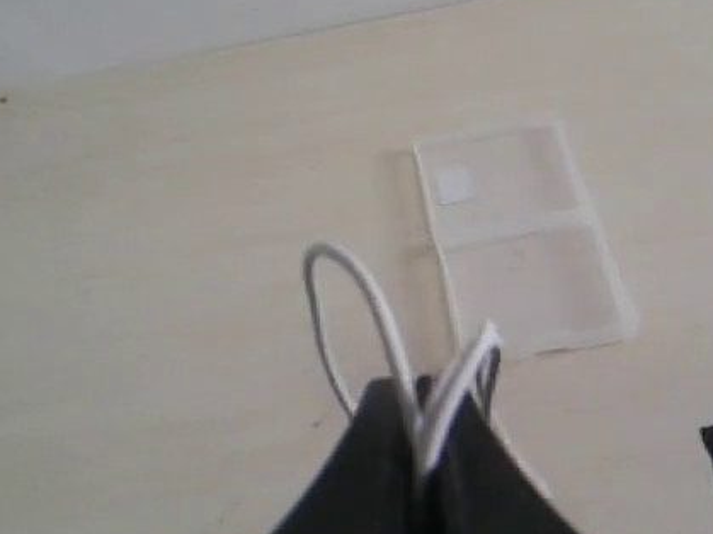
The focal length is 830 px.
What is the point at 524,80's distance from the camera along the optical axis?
64.8 centimetres

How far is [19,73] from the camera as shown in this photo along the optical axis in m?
0.73

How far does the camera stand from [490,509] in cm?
8.2

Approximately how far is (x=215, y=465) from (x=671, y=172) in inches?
14.26

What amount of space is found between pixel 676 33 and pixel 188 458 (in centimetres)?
48.3

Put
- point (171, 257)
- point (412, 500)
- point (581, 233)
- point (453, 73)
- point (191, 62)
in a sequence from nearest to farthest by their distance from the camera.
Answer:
point (412, 500), point (581, 233), point (171, 257), point (453, 73), point (191, 62)

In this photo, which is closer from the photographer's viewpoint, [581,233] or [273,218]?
[581,233]

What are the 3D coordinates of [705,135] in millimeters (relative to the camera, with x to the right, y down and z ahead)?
(252, -95, 590)

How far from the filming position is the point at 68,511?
52.4cm

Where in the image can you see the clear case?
(519, 242)

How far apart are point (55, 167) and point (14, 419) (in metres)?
0.21

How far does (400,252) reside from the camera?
580mm

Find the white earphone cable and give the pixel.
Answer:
[385,312]

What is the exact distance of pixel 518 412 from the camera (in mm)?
504

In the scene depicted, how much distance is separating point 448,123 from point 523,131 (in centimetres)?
5.8

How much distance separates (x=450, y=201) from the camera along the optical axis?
597mm

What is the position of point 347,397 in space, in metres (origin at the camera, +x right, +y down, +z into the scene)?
(-0.005, 0.079, 0.517)

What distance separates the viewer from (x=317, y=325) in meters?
0.56

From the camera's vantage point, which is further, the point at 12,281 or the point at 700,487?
the point at 12,281
